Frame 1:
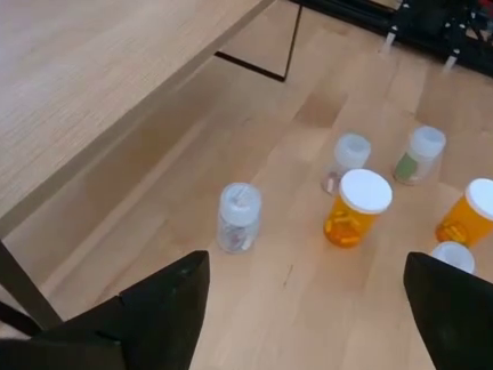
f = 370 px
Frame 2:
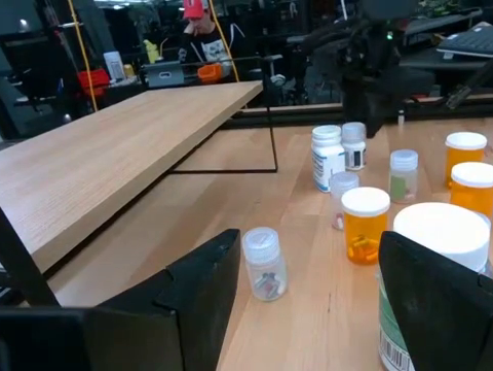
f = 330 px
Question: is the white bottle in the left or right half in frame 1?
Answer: Right.

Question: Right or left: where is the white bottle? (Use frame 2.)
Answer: Right.

